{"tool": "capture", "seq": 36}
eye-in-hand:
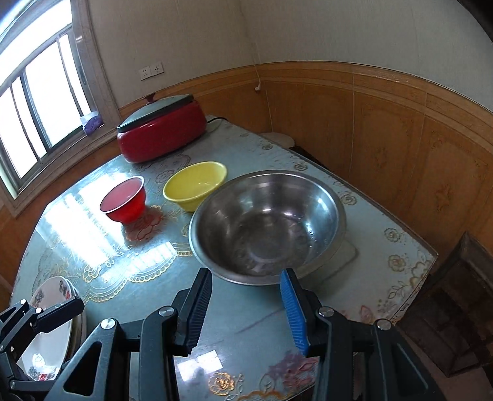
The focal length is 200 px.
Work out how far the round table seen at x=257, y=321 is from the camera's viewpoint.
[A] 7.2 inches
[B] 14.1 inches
A
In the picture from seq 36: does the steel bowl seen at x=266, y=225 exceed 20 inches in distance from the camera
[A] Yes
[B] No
B
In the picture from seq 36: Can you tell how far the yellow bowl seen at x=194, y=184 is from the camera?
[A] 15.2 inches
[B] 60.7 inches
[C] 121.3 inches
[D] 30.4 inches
A
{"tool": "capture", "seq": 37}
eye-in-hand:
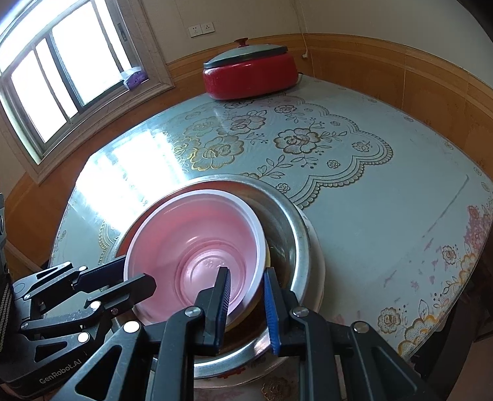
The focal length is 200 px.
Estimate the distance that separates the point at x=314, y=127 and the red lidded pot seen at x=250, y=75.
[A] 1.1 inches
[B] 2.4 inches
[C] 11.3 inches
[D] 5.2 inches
C
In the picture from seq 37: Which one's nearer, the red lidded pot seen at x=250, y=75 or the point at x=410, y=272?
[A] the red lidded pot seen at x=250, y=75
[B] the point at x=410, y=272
B
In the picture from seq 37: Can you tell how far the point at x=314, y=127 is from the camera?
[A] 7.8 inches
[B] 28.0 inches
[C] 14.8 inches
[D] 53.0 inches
C
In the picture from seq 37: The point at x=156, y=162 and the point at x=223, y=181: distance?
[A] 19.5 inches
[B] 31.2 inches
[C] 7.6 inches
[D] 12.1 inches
D
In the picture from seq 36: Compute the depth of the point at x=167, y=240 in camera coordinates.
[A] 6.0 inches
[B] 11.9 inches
B
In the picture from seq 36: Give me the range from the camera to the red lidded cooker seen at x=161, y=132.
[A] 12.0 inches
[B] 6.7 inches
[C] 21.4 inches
C
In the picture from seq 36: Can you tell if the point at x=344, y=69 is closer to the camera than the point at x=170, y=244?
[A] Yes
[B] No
B
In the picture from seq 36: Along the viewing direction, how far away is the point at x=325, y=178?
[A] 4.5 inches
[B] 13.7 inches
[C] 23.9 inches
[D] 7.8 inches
B
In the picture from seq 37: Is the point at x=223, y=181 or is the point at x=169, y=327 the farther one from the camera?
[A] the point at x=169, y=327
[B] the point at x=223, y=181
B
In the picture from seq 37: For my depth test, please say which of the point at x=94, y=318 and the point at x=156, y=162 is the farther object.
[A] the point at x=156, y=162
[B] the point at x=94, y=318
A
